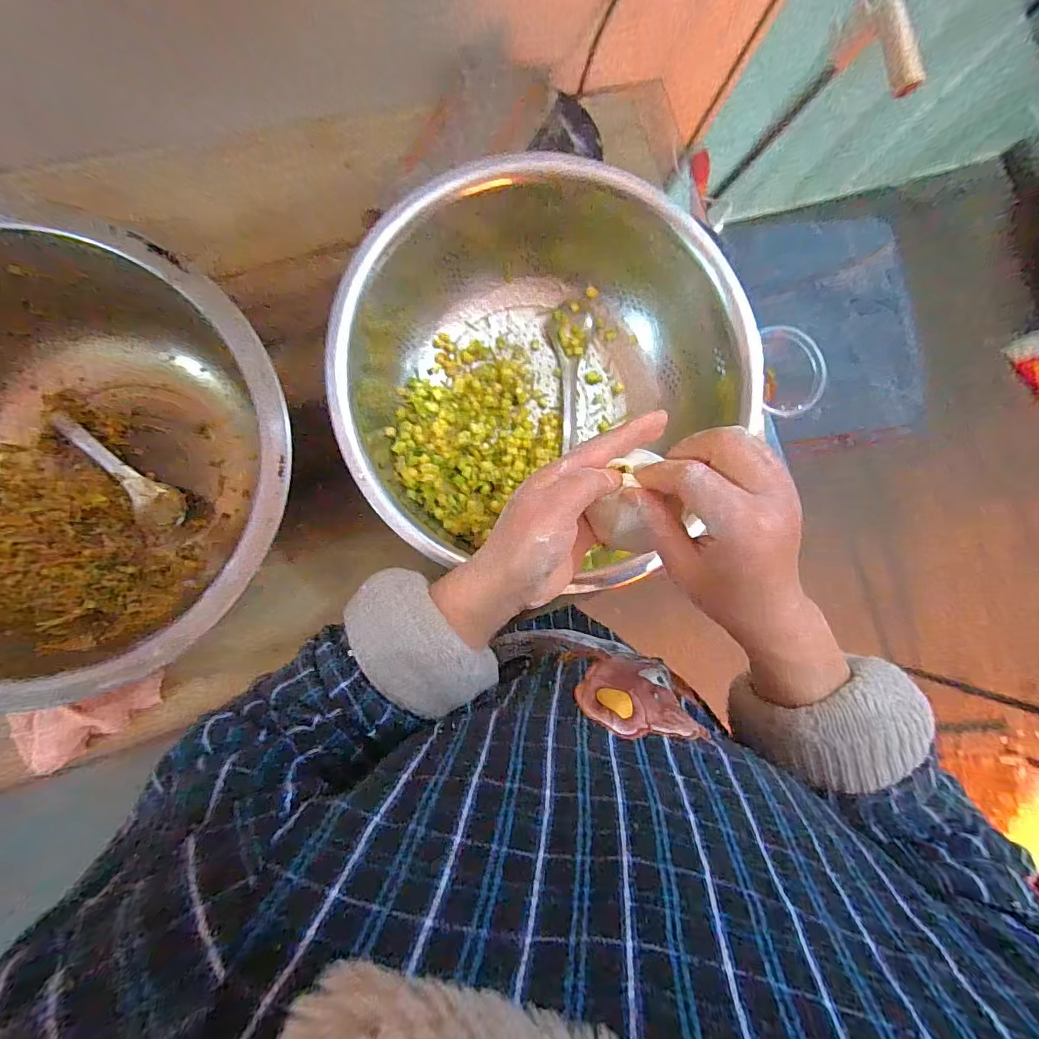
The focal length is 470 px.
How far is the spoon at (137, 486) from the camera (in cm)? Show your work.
Edge pixels: (52, 424), (186, 514)
True size across the view: about 16.0 cm
Apparent size = sqrt((186 - 52)^2 + (514 - 424)^2) = 161 px
Distance from the camera = focal length * true size / apparent size = 470 * 16.0 / 161 = 46.7 cm
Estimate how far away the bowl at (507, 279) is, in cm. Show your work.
Edge pixels: (331, 427), (725, 257)
True size across the view: about 40.1 cm
Apparent size = sqrt((725 - 331)^2 + (427 - 257)^2) = 429 px
Distance from the camera = focal length * true size / apparent size = 470 * 40.1 / 429 = 43.9 cm
